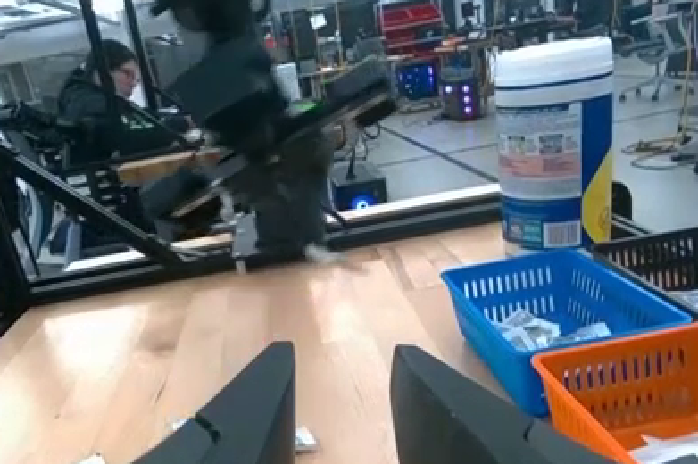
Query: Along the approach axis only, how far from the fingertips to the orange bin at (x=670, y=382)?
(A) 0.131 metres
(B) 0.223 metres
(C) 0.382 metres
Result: B
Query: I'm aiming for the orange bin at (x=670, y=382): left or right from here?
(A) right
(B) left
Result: A
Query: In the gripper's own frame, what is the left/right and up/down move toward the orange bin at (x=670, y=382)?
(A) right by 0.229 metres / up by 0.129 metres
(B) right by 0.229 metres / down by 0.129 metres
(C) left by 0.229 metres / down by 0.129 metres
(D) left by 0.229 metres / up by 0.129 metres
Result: B
